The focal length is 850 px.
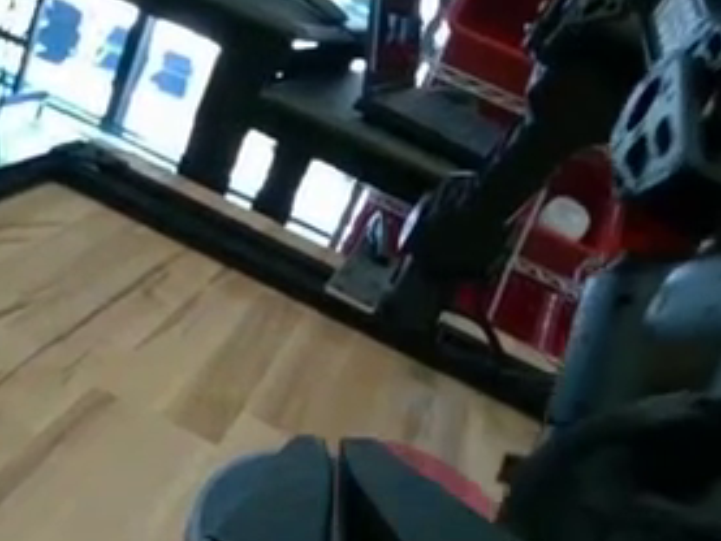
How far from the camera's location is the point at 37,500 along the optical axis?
39.6 centimetres

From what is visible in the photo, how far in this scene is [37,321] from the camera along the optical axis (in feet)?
1.79

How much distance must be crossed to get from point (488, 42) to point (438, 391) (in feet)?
4.71

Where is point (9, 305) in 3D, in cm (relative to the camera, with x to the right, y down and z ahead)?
(-23.8, 2.3, 54.4)

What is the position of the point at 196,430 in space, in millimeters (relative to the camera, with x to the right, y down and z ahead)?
(-104, 101, 517)

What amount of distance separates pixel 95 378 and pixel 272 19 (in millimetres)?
686

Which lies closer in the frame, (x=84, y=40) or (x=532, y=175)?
(x=532, y=175)

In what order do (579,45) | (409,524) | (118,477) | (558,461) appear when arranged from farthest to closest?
(579,45) → (118,477) → (558,461) → (409,524)

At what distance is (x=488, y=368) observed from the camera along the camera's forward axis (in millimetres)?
795

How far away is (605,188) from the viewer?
2243 millimetres

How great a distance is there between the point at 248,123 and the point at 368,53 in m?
0.21

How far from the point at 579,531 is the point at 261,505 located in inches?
6.73

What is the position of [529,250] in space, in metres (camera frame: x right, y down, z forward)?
(0.410, -0.044, 2.195)

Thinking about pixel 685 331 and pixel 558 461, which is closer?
pixel 685 331

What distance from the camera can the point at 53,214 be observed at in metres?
0.71

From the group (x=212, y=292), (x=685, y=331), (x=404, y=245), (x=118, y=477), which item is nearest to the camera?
(x=685, y=331)

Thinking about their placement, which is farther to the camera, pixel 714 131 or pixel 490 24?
pixel 490 24

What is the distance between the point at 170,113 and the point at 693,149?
3.27 metres

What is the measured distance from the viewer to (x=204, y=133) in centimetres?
113.0

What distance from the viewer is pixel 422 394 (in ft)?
2.37

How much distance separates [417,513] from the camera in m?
0.08

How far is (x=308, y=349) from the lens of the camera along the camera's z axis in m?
0.69

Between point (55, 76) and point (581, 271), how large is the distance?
89.18 inches
